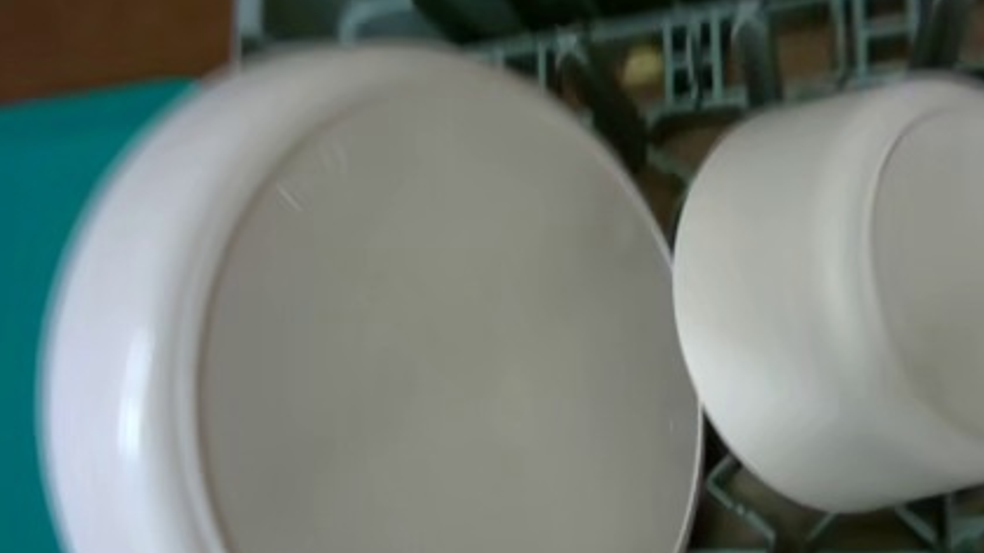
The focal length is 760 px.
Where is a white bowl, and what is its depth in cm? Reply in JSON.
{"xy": [371, 404], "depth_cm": 15.9}
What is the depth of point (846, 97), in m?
0.18
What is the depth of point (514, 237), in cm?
19.1
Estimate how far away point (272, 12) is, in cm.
25.9
